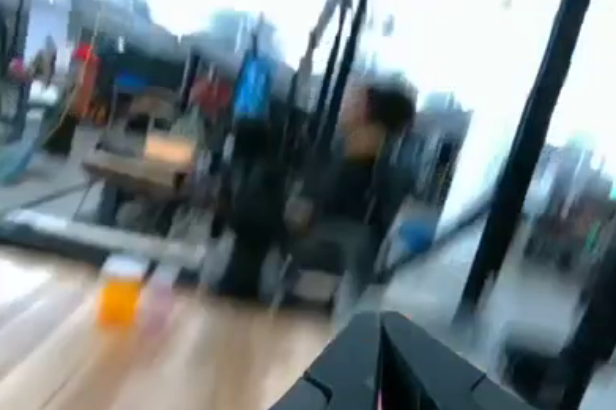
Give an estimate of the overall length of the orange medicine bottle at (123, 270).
Around 3.3 in.

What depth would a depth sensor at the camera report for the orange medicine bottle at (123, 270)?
Around 23.1 in.

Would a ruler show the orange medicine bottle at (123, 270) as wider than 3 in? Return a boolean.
False

